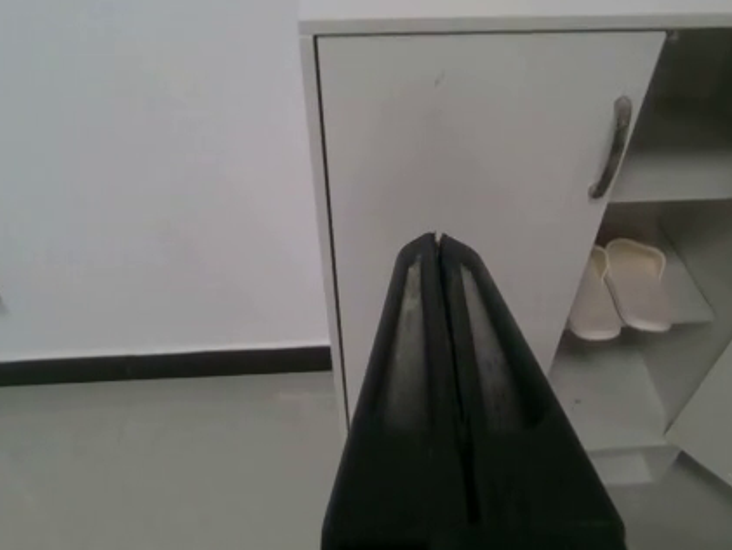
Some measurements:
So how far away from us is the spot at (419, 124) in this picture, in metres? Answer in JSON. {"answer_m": 0.387}
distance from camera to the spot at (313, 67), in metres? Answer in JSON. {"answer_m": 0.347}
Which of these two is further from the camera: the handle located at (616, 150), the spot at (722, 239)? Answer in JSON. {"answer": "spot at (722, 239)"}
